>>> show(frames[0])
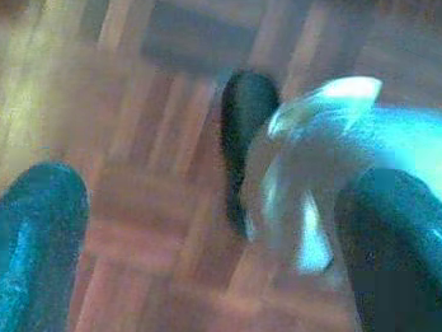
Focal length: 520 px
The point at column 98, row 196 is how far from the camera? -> About 24.3 inches.
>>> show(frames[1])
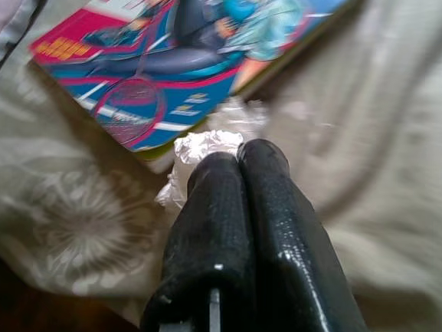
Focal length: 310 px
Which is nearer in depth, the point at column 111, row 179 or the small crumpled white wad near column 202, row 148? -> The small crumpled white wad near column 202, row 148.
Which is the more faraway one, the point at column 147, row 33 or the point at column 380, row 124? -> The point at column 147, row 33.
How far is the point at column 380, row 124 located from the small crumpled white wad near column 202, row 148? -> About 4.3 inches.
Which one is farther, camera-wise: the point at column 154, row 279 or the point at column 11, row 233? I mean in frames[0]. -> The point at column 154, row 279.
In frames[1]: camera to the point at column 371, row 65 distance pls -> About 7.3 inches.
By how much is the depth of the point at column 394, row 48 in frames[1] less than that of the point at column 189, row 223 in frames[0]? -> 17.9 inches.
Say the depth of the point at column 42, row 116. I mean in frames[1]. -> About 7.8 inches.
